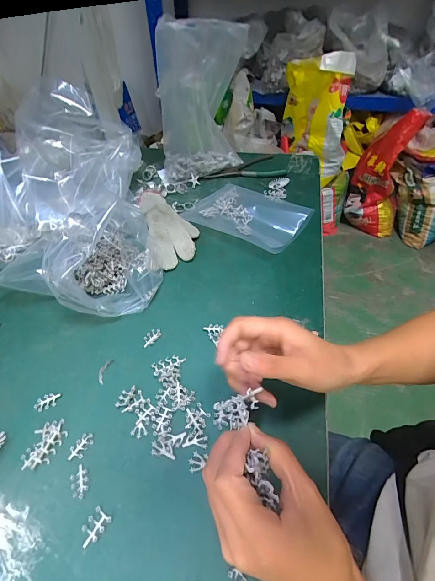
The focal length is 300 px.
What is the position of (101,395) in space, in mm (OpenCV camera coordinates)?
(-134, 121, 344)

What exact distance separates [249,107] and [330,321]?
1023 millimetres

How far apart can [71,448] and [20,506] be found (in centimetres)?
6.0

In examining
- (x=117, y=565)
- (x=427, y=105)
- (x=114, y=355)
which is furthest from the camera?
(x=427, y=105)

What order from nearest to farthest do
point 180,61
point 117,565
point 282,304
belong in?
point 117,565 → point 282,304 → point 180,61

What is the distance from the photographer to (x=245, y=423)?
0.706ft

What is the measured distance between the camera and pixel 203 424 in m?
0.31

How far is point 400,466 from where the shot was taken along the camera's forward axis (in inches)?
15.51

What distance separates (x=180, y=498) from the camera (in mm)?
278

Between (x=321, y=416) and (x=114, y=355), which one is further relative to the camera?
(x=114, y=355)

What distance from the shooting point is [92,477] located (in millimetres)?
291

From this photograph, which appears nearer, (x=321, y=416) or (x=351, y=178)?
(x=321, y=416)

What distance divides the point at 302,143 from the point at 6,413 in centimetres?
154.9

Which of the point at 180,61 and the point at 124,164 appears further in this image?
the point at 124,164

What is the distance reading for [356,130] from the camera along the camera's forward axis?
1.51 m

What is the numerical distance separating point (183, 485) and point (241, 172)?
572 millimetres

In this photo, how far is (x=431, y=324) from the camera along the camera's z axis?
1.091 feet

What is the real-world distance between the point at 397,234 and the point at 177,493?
174.4cm

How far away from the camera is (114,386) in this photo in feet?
1.15

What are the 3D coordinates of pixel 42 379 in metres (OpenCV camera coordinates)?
(-0.211, 0.106, 0.358)

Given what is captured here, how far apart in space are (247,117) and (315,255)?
1.05 m

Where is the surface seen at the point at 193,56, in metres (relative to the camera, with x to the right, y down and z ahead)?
(-0.037, -0.370, 0.472)

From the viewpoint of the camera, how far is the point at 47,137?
1.631ft
